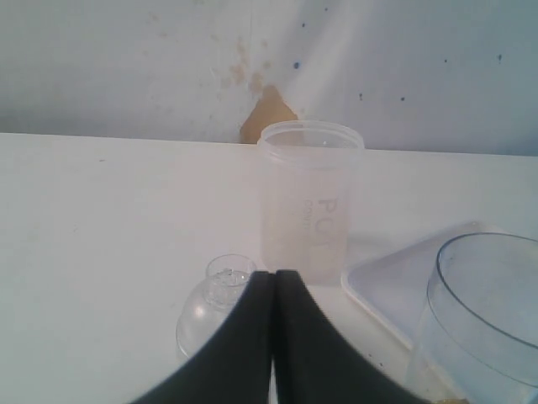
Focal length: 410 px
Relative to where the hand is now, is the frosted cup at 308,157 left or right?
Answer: right
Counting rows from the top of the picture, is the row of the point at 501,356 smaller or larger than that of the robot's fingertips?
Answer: larger
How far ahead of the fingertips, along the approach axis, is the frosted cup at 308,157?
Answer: 23.3 cm
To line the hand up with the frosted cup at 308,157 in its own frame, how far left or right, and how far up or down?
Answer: right: 3.3 cm, down: 3.0 cm
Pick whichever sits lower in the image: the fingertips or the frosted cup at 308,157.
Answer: the fingertips
